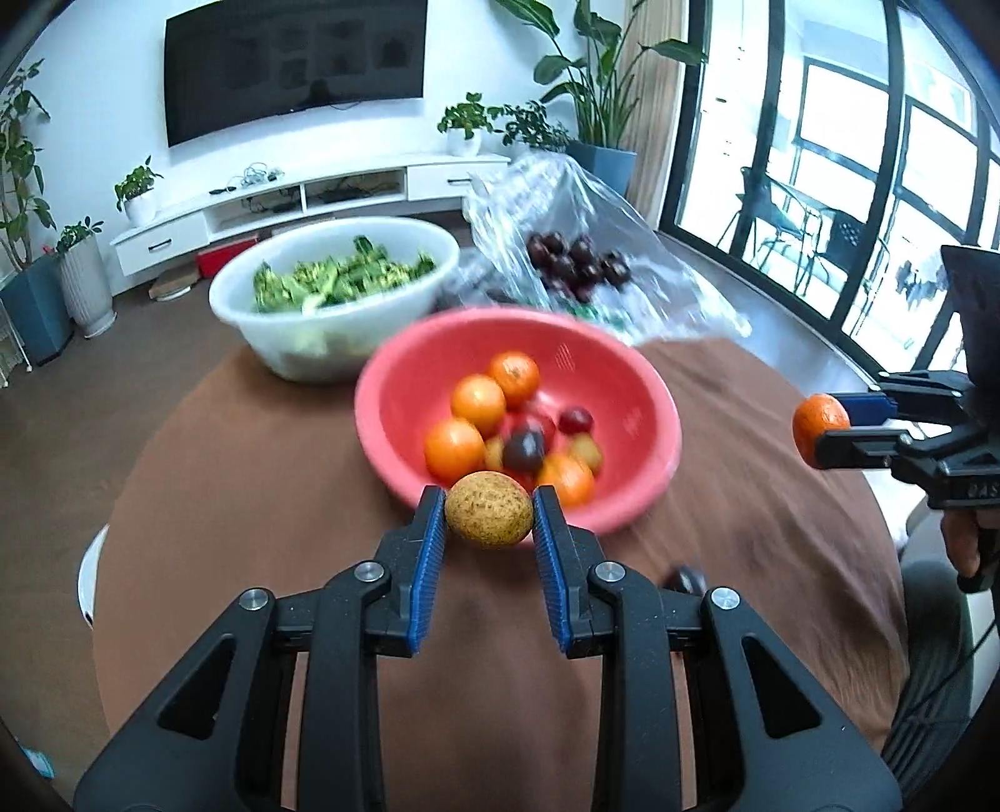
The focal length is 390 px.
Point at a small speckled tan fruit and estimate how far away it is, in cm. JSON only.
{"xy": [489, 511], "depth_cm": 10.7}
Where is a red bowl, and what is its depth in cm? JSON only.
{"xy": [400, 400], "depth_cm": 24.5}
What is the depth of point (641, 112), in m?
1.797
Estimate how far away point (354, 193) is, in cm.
167.8
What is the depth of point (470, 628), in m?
0.176
